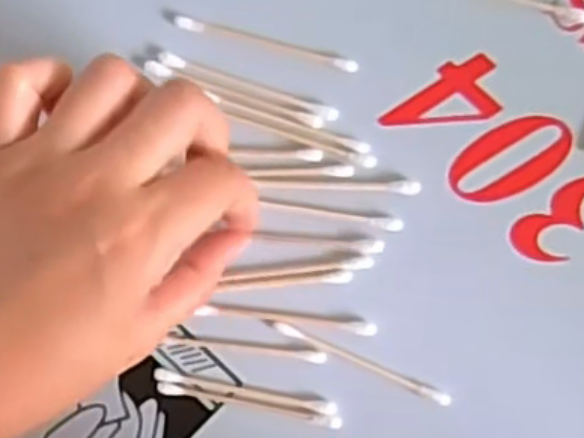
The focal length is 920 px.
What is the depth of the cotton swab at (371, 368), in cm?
35.3
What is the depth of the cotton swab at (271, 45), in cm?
35.5
